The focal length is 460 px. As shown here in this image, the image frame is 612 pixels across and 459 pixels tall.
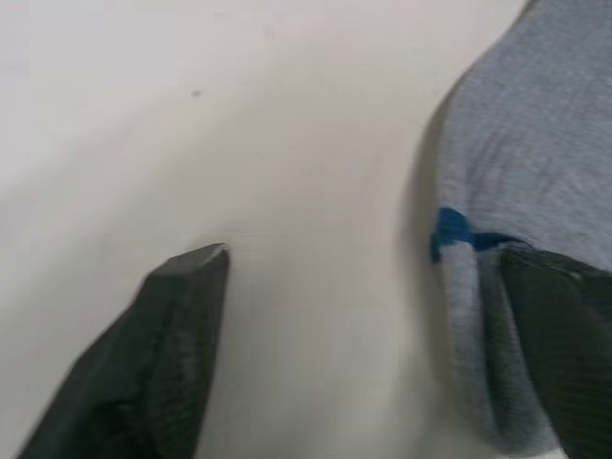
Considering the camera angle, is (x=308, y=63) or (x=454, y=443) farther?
(x=308, y=63)

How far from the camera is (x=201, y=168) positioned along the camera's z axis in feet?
0.36

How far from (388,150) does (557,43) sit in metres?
0.07

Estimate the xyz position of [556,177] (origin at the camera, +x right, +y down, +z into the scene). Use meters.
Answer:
(0.064, -0.013, 0.113)

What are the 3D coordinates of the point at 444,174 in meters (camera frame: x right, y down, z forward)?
(0.034, -0.014, 0.111)

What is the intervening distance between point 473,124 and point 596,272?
0.06 meters

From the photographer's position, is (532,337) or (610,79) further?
(610,79)

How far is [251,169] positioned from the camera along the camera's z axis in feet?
0.37

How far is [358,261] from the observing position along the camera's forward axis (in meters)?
0.11

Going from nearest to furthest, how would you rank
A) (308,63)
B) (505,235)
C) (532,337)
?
(532,337)
(505,235)
(308,63)

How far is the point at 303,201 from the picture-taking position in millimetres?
112

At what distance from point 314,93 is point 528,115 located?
0.194 ft

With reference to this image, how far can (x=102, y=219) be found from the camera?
0.333 feet

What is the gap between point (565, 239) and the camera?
0.11 metres

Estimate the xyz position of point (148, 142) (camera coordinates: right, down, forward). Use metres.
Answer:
(-0.038, -0.021, 0.111)

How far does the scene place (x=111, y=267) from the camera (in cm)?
9.8

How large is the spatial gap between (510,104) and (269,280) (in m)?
0.08

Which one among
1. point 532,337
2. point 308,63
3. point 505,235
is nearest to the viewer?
point 532,337

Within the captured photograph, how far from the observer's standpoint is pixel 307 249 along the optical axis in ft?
0.35

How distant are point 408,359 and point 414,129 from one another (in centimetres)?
6.1

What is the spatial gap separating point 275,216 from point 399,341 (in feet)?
0.13

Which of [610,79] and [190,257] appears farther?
[610,79]

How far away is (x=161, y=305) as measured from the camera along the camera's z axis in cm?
7.2
